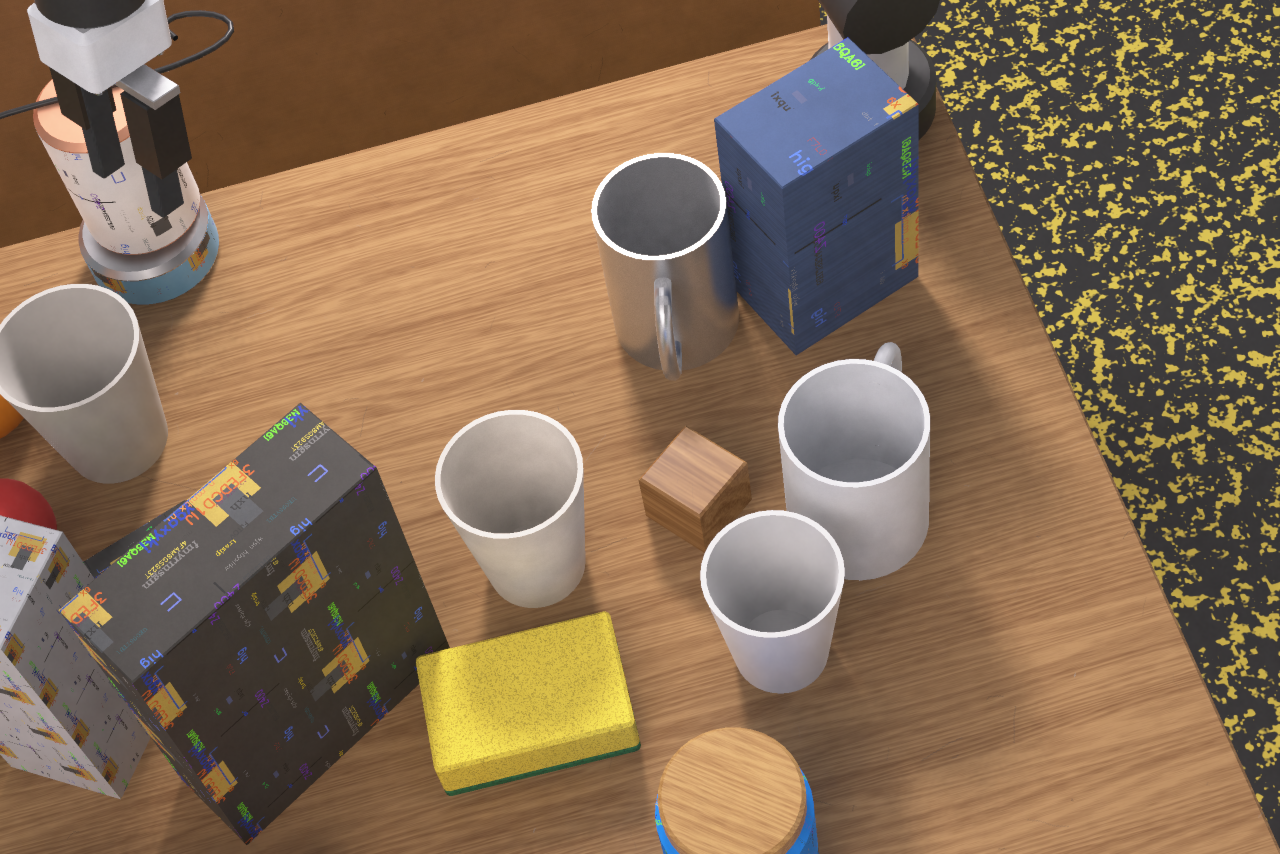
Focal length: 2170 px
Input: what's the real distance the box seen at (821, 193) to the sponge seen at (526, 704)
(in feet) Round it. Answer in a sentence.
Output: distance from the box seen at (821, 193) to the sponge seen at (526, 704) is roughly 1 ft
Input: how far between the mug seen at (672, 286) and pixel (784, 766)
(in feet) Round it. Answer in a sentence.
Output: The Euclidean distance from the mug seen at (672, 286) to pixel (784, 766) measures 1 ft.
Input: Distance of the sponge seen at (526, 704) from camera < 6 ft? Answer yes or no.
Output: yes
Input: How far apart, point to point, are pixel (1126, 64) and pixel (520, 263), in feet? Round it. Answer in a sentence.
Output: The distance of pixel (1126, 64) from pixel (520, 263) is about 4 ft.
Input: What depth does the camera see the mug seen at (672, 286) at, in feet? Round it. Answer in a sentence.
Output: The z-distance from the camera to the mug seen at (672, 286) is 4 ft.
